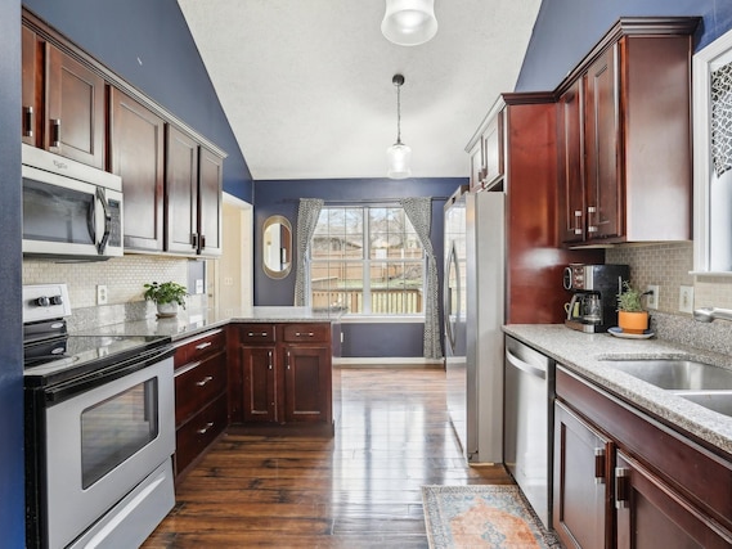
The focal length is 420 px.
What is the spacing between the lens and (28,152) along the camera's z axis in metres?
1.60

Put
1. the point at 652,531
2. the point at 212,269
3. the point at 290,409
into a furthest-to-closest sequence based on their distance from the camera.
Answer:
1. the point at 212,269
2. the point at 290,409
3. the point at 652,531

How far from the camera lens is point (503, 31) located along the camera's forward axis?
3.48m

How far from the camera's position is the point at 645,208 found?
177 centimetres

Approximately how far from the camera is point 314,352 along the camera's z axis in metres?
3.04

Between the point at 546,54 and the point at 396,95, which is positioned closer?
the point at 546,54

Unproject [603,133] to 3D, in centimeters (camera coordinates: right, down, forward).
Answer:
(112, -67, 193)

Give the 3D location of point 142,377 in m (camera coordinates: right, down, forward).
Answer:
(-0.99, 0.45, 1.88)

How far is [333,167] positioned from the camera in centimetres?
512

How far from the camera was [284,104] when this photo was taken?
13.9 feet

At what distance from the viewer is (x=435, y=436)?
302 centimetres

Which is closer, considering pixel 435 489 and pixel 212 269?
pixel 435 489

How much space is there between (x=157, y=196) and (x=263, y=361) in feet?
4.34

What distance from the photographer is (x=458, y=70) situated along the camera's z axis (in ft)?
12.5

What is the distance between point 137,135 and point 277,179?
2.99 metres

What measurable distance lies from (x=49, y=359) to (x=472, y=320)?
2054 mm

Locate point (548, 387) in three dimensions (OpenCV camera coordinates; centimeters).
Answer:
(81, 50, 182)

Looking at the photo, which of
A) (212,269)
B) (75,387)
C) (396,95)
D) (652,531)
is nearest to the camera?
(652,531)

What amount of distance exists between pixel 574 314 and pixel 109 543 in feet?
7.91

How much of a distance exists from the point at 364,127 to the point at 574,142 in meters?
2.69

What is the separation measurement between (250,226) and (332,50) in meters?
2.41

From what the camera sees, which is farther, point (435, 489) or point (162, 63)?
point (162, 63)

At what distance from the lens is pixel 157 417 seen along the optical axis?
201cm
